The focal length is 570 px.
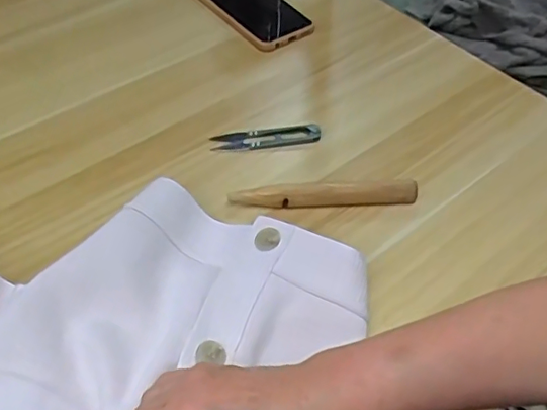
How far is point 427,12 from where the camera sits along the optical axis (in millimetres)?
1792

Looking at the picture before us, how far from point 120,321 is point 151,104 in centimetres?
24.0

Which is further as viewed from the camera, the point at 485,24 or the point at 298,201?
the point at 485,24

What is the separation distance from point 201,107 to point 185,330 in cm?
24.9

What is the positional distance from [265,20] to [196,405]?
0.55m

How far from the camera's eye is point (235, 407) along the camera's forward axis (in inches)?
11.53

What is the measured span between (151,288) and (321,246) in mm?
127

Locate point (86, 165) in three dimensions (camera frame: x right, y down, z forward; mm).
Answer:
(-167, -35, 508)

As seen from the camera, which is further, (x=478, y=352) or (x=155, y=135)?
(x=155, y=135)

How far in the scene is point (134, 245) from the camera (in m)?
0.42

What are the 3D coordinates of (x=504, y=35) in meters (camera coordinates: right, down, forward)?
(0.703, -0.515, 1.731)

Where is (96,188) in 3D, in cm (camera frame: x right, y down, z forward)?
(-15.2, -1.4, 48.9)

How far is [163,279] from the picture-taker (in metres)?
0.41

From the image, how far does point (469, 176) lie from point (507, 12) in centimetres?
145.4

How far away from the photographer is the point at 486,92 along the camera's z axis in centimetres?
59.5

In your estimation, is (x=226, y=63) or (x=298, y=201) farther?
(x=226, y=63)

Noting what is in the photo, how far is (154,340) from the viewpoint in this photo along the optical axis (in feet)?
1.25

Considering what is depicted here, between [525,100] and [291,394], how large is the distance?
437 mm

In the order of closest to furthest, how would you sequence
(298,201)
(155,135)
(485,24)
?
1. (298,201)
2. (155,135)
3. (485,24)

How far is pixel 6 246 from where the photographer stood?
446mm

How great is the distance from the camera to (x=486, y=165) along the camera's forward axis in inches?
20.78

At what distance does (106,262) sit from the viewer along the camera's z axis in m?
0.40

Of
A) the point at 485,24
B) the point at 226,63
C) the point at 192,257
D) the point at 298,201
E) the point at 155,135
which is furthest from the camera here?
the point at 485,24
